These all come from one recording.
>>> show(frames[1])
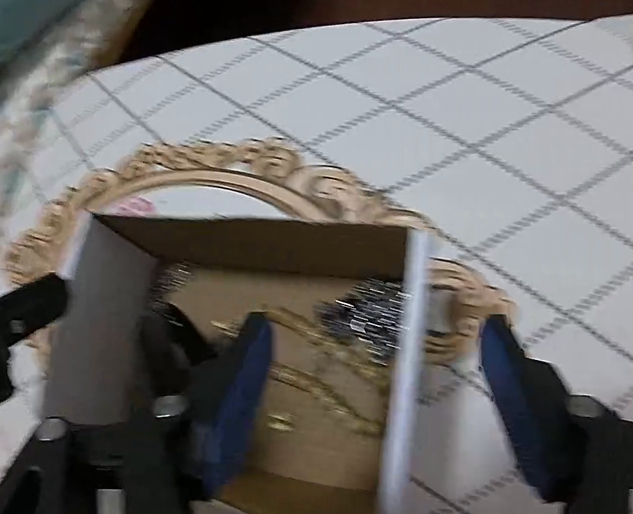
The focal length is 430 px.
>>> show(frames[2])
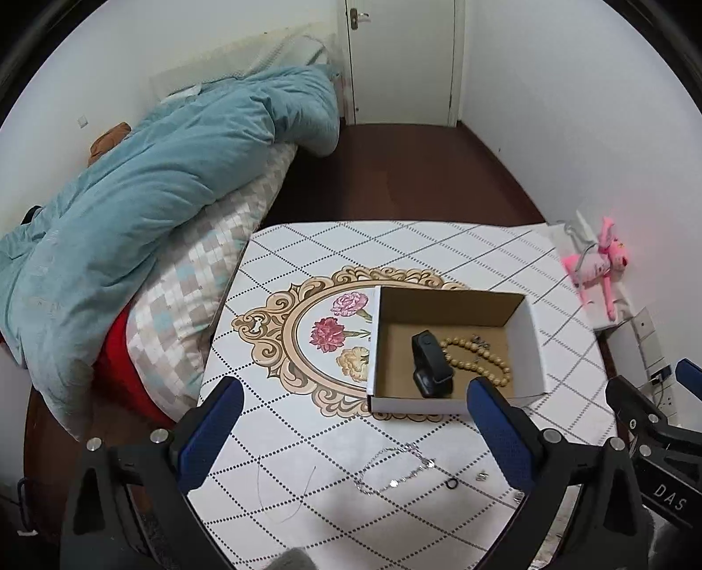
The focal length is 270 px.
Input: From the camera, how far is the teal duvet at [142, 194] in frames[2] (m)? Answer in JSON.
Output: {"estimate_m": 0.32}
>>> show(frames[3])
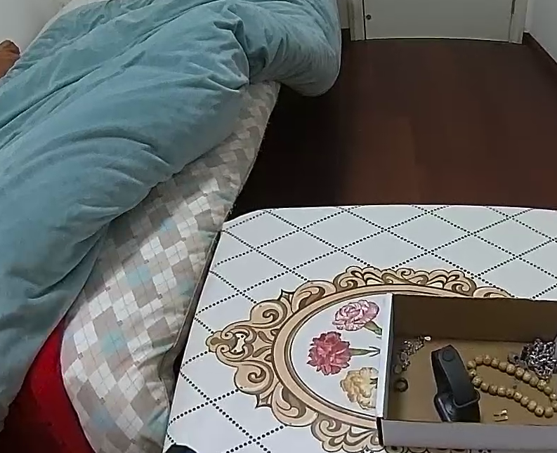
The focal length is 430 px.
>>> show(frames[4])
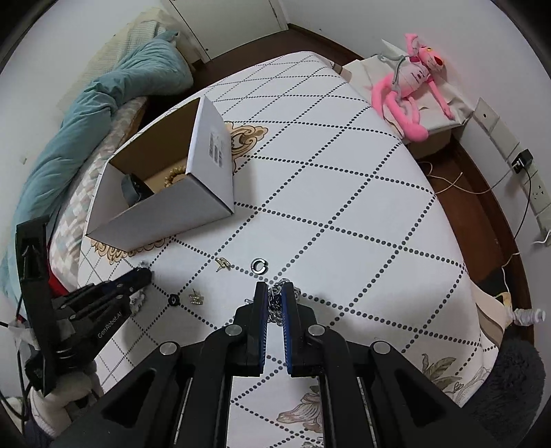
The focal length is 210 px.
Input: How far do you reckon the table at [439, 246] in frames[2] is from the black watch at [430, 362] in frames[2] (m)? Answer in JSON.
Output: {"estimate_m": 0.23}
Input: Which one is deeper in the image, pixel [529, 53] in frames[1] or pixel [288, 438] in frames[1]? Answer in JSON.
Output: {"estimate": "pixel [529, 53] in frames[1]"}
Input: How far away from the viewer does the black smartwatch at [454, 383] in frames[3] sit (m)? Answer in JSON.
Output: {"estimate_m": 0.31}
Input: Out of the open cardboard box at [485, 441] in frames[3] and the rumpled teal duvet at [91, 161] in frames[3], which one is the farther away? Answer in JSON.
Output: {"estimate": "rumpled teal duvet"}
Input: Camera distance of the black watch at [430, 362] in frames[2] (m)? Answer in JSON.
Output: {"estimate_m": 0.25}
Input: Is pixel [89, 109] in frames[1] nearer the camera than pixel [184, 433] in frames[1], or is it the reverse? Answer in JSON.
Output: {"estimate": "pixel [184, 433] in frames[1]"}
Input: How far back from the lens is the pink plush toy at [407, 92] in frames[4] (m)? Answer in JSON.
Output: {"estimate_m": 0.46}
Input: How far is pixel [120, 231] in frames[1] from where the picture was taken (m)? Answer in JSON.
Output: {"estimate_m": 0.23}
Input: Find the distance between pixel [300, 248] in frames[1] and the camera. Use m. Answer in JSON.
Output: {"estimate_m": 0.20}
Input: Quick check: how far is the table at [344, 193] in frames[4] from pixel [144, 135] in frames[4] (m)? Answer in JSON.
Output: {"estimate_m": 0.24}
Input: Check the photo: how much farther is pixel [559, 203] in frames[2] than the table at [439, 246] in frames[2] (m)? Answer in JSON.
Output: {"estimate_m": 0.47}
